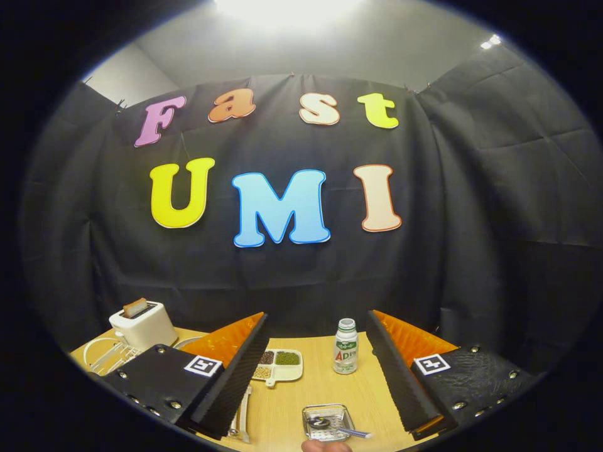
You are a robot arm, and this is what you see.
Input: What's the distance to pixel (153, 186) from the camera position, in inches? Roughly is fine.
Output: about 27 inches
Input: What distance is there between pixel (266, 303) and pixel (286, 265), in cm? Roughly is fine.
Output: about 18 centimetres
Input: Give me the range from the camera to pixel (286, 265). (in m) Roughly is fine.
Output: about 0.72 metres
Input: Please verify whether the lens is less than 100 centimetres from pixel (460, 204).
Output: yes
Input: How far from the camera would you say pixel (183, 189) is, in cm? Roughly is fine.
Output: about 70 centimetres
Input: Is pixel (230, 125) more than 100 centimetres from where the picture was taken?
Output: no
